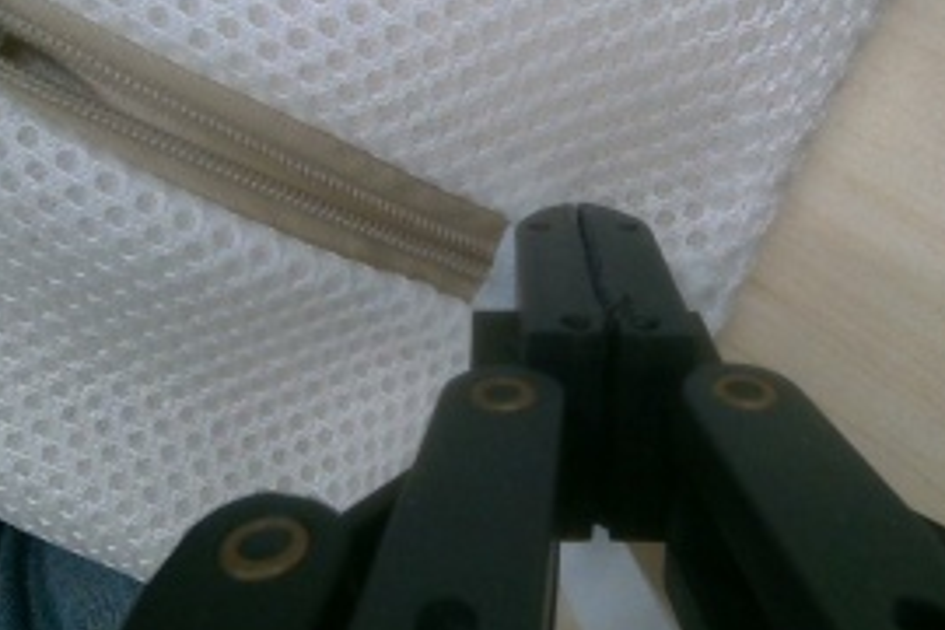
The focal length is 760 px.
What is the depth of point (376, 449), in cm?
10.2
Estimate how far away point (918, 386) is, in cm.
10.2
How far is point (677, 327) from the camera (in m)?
0.069
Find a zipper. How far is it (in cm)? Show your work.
Pixel: (190, 127)
Opposite edges: (146, 166), (192, 75)
Size in pixels = √((192 − 146)² + (166 − 75)²) = 102 px
Physical size ≈ 1.6 cm
Distance = focal length × physical size ÷ size in pixels = 760 × 1.6 ÷ 102 = 11.9 cm
